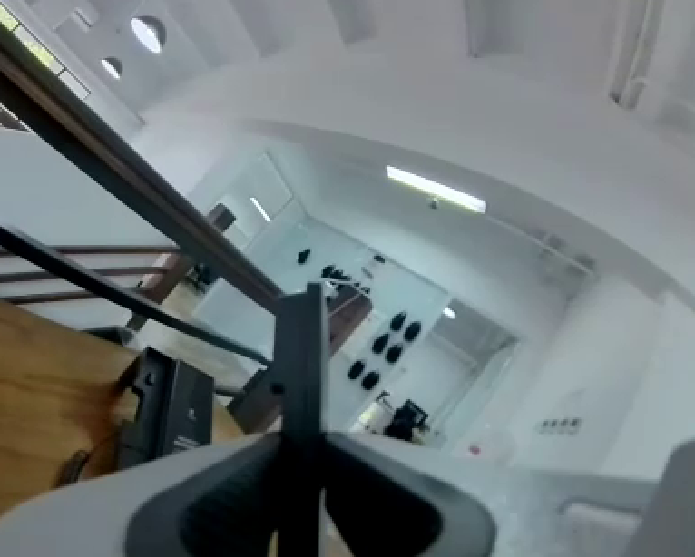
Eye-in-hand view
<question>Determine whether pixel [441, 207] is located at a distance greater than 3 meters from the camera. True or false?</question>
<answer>True</answer>
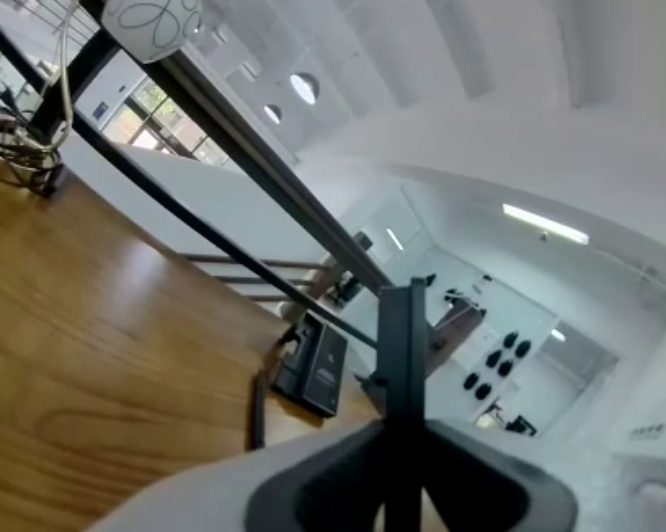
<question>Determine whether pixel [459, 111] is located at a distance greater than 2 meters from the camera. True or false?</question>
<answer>True</answer>
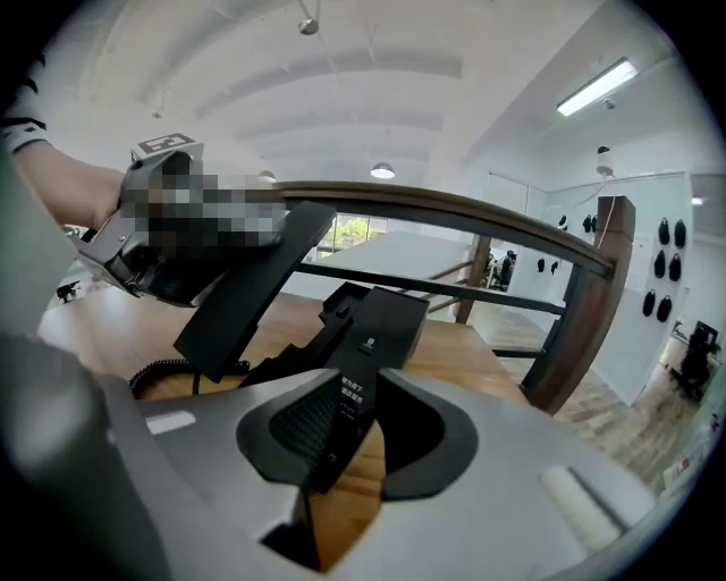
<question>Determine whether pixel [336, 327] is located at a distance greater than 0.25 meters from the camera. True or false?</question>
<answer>False</answer>
